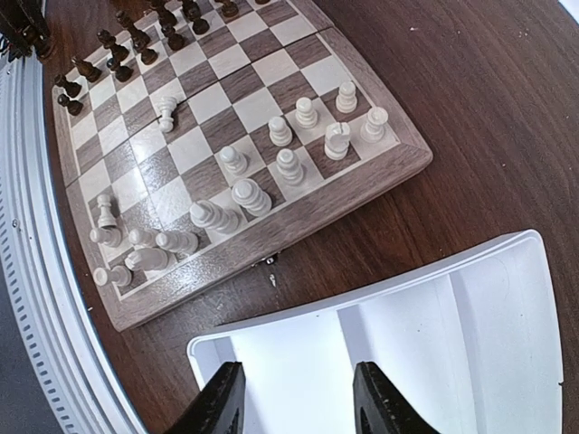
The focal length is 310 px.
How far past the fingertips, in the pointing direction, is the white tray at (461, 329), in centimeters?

Close to 9.1 cm.

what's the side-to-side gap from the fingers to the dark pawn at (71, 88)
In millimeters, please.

For the dark pawn at (71, 88): 234 mm to the left.

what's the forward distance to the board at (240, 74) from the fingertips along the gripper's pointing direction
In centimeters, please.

About 19.6 cm.

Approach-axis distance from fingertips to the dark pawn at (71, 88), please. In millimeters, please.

The dark pawn at (71, 88) is 210 mm ahead.

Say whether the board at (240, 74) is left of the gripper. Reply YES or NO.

YES

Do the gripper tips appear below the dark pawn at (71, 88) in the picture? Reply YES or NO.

YES.

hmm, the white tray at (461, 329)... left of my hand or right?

My answer: right.

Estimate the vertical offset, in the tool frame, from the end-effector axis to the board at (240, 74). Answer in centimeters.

The up/down move of the end effector in its own frame that lines it up with the board at (240, 74) is 9.9 cm up.

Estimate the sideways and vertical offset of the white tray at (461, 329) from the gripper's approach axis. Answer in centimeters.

The sideways and vertical offset from the gripper's axis to the white tray at (461, 329) is 13.1 cm to the right and 7.9 cm down.

